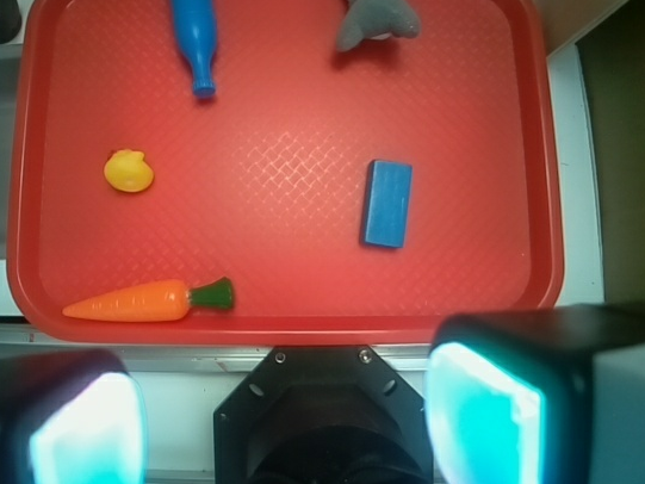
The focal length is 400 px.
The estimated depth of point [70, 63] from the camera is 284 millimeters.
The estimated distance from point [129, 116] to the duck at [129, 171] is 54 millimeters.
Going straight from point [128, 161] to point [292, 103] covers 130 millimeters.
In this image, the depth of the duck at [129, 171] is roughly 264 millimeters.
From the look of it, point [129, 116] is 287 millimeters from the camera.
